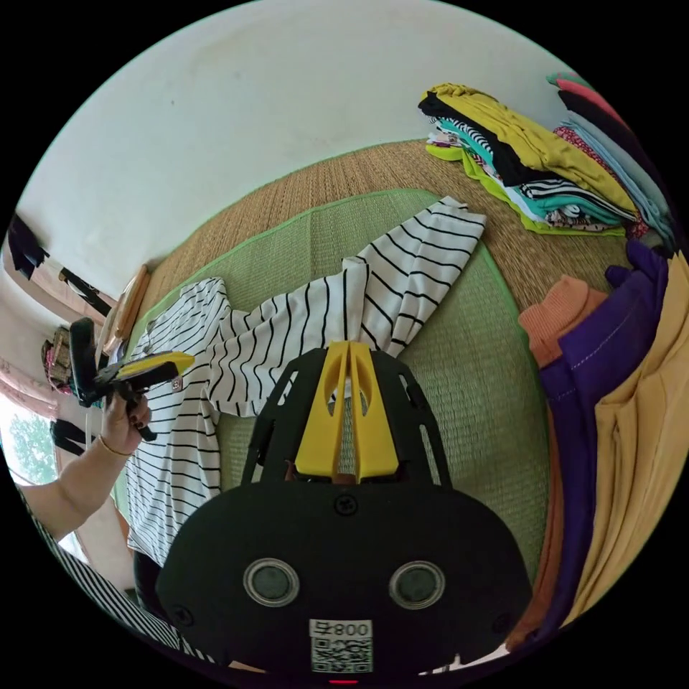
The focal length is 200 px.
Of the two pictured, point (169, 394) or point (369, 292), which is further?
point (169, 394)

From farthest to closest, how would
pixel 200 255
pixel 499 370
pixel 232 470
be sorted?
pixel 200 255 > pixel 232 470 > pixel 499 370

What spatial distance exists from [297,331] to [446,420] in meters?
0.19

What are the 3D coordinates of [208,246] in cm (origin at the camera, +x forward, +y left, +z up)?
(45.3, 40.3, 29.8)

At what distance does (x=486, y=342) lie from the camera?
0.566ft

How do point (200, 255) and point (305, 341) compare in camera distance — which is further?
point (200, 255)

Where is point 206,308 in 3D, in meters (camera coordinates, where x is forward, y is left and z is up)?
(0.329, 0.274, 0.081)

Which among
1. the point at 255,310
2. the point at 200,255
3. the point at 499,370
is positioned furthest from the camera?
the point at 200,255

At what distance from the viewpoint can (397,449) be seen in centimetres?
6.4

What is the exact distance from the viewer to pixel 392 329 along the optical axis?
8.01 inches

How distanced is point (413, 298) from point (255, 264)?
295mm

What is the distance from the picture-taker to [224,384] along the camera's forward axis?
0.25 m

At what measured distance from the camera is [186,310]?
36.6cm

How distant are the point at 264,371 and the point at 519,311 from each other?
0.31m

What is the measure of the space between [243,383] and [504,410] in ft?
0.99

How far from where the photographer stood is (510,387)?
5.99 inches

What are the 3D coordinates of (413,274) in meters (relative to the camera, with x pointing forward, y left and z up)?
(0.213, -0.073, 0.086)

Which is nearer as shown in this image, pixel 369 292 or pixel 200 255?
pixel 369 292

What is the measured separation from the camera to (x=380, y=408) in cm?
7.8

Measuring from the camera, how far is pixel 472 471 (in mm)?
140

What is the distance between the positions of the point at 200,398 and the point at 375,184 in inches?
19.67

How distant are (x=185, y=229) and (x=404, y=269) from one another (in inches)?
33.76

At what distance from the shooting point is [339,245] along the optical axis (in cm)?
27.7
